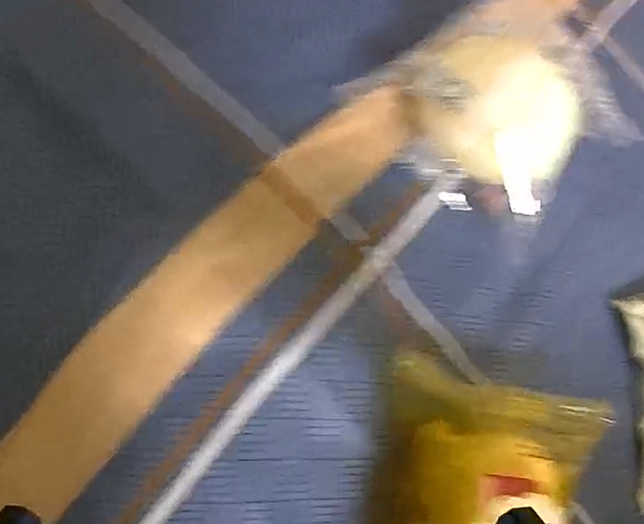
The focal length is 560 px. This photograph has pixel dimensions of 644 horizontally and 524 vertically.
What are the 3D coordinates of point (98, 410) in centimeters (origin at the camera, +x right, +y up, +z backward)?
(-5.9, -3.8, -13.5)

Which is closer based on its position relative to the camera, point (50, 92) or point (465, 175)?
point (50, 92)

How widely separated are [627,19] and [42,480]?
0.39m

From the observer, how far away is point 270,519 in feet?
0.46

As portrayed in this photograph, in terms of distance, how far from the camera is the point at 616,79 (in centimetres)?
26.8

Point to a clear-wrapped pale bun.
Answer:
[514,111]

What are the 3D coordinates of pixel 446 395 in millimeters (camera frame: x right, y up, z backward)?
(40, -41, -171)

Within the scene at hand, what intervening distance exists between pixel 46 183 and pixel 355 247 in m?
0.10

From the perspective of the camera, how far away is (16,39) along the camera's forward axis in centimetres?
16.2

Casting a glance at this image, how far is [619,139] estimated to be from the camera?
0.25m

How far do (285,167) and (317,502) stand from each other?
0.336 feet

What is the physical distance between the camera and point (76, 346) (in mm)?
139

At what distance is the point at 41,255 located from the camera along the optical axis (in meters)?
0.14

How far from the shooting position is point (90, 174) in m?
0.15

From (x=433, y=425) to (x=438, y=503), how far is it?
25mm

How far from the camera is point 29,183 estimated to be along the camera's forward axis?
0.15 m

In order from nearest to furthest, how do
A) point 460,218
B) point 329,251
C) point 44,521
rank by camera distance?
point 44,521 < point 329,251 < point 460,218

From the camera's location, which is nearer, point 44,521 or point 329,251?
point 44,521
